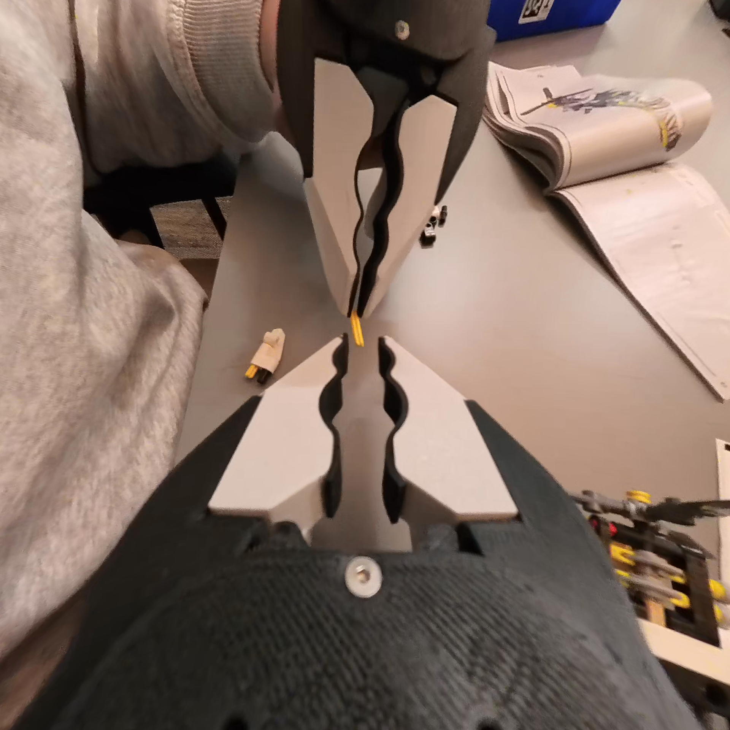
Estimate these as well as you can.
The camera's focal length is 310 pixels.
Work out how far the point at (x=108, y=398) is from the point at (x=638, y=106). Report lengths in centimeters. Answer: 42.7
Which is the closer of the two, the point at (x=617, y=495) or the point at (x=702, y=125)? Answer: point at (x=617, y=495)
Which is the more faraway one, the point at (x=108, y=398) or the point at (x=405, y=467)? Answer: point at (x=108, y=398)
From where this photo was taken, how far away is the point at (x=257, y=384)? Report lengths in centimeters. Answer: 18.3
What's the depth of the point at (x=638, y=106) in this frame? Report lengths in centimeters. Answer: 24.2
